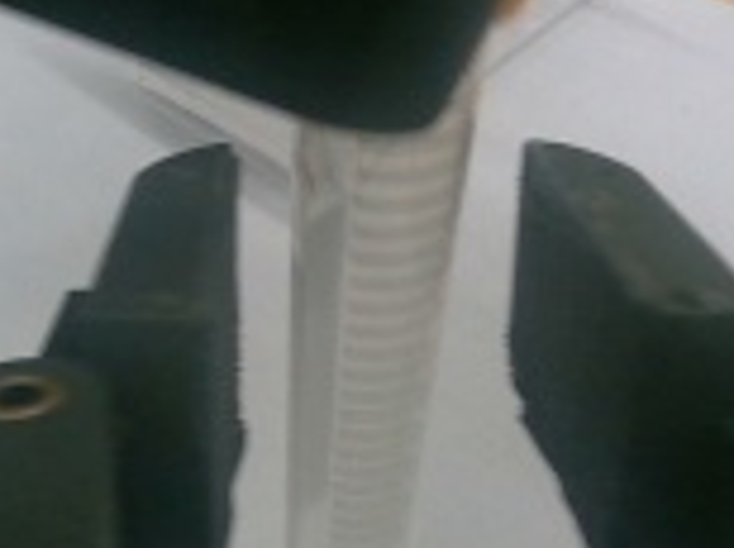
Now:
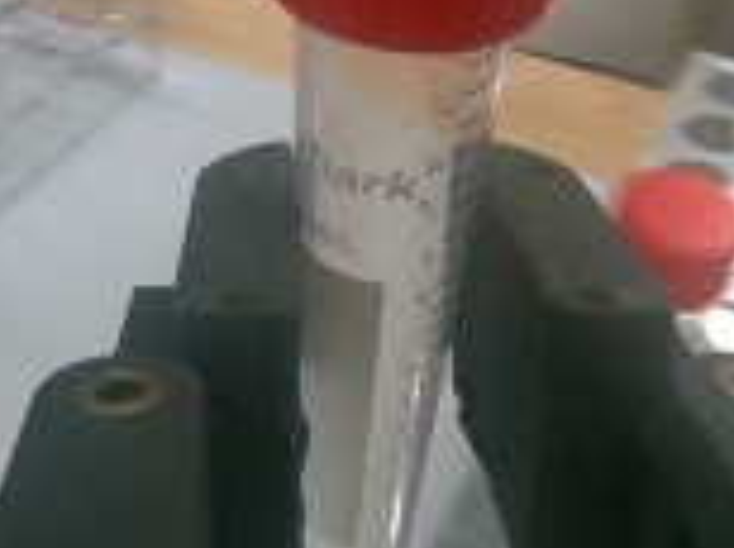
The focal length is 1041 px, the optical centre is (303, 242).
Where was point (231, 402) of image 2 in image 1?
on the gripper
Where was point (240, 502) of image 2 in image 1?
on the gripper
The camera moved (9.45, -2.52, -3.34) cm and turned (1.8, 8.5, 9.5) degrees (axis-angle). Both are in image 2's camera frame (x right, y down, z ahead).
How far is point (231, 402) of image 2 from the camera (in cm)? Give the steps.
In image 1: it moves with the camera, so can't triangulate
Depth by eye ≈ 7.5 cm
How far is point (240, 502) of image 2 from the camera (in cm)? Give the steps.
In image 1: it moves with the camera, so can't triangulate
Depth by eye ≈ 7.9 cm
